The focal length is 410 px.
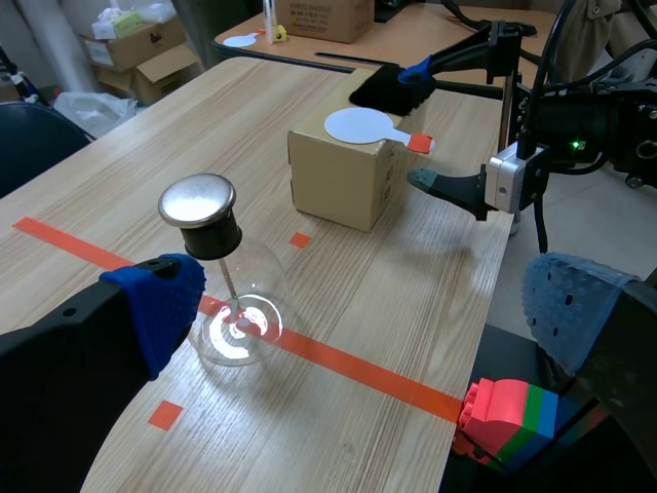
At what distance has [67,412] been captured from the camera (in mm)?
68

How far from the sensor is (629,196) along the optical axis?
1.64 metres

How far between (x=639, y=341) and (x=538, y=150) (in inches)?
10.38

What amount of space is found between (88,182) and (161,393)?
13.51 inches

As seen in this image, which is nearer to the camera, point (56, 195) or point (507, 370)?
point (507, 370)

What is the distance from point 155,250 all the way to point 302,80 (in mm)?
442

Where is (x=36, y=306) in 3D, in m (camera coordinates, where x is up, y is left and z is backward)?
(-0.052, 0.290, -0.392)

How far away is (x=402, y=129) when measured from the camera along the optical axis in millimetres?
436

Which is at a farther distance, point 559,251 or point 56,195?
point 559,251

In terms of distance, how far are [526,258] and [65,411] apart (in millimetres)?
1487

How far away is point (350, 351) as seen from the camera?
352 mm

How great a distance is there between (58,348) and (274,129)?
22.90 inches

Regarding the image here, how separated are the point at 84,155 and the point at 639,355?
26.36 inches

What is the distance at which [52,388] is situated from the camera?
6.4 centimetres

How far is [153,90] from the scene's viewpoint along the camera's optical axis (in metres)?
2.06

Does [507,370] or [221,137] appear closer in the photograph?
[507,370]

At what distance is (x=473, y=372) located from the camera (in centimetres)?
36.8

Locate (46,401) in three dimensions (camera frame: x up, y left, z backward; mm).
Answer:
(-23, 45, -63)

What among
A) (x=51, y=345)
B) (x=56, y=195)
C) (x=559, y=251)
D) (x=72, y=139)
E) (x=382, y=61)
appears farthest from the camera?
(x=559, y=251)

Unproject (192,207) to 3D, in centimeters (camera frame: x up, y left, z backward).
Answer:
(2.9, 8.7, -25.3)

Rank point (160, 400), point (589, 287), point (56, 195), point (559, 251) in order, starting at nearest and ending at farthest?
1. point (589, 287)
2. point (160, 400)
3. point (56, 195)
4. point (559, 251)

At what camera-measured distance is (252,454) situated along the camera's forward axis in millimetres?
296

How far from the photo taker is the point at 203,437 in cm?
30.5
